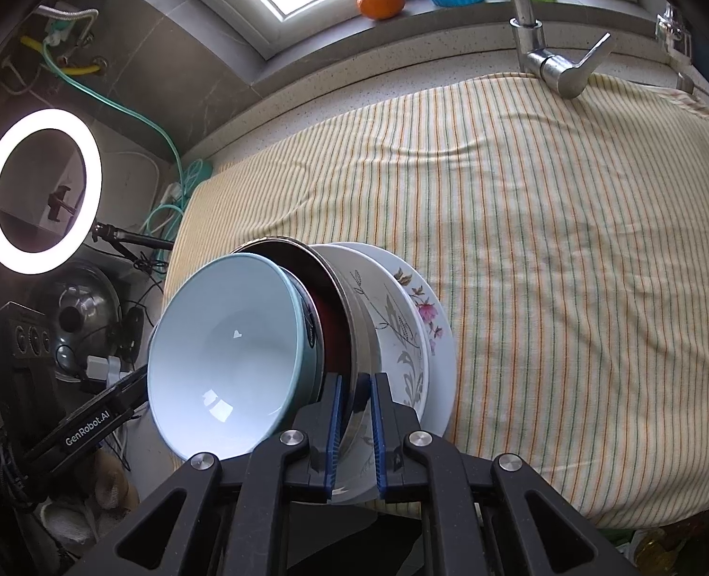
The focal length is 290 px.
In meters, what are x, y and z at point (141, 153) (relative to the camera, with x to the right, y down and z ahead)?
(-0.540, -0.355, 0.543)

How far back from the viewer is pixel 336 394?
0.340 feet

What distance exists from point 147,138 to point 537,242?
0.80 meters

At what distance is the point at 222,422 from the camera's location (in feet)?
0.44

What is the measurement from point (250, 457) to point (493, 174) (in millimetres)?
252

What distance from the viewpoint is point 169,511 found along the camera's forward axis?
4.4 cm

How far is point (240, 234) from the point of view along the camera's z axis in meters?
0.35

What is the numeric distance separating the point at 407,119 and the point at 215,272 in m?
0.26

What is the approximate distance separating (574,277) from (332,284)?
6.64 inches

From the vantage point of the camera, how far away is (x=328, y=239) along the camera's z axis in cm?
27.6

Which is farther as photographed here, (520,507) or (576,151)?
(576,151)

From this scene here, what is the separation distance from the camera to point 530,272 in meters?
0.18

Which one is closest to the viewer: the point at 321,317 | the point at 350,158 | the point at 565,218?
the point at 321,317

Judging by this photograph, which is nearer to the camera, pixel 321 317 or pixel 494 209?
pixel 321 317

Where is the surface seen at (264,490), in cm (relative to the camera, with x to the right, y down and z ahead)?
(-2.1, 4.6, 5.3)

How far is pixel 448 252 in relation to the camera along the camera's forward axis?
218 millimetres

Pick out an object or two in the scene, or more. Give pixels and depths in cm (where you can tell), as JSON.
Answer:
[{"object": "pale blue bowl", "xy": [225, 355], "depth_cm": 15.4}, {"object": "tap", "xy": [543, 48]}, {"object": "ring light", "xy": [39, 190]}, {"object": "floral plate", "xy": [425, 318]}]

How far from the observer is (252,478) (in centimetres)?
5.7
